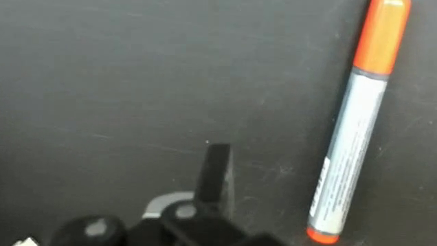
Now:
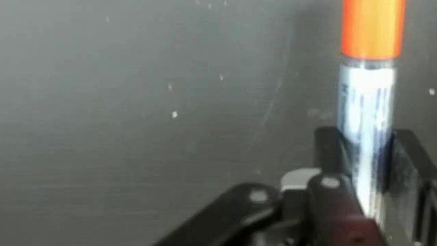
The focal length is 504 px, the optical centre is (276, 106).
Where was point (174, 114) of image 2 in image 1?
out of view
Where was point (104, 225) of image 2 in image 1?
[170, 66]
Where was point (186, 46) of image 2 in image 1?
out of view
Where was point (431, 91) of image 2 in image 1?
out of view
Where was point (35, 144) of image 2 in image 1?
out of view
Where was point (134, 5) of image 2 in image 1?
out of view
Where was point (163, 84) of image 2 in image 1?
out of view
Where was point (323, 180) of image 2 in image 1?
on the gripper
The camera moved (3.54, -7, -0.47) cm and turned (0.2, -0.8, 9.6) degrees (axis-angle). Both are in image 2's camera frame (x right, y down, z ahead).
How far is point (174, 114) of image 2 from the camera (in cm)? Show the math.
In image 1: out of view, so can't triangulate
Depth by eye ~ 23.7 cm
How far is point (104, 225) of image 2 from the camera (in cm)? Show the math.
In image 1: (170, 66)
Lens distortion: small
With the camera's turn undone = (170, 66) rotated by (-0.2, 0.8, -9.6) degrees = (172, 85)
Disparity in y = 85 - 225 = -140 px
Pixels from centre = 85 - 106 = -21 px
Depth = (focal length * move down - pixels from centre * move ahead) / disparity = (504 * (-7) - (-21) * (-0.47)) / (-140) = (-3528 - 9.87) / (-140) = -3537.87 / (-140) = 25.3 cm
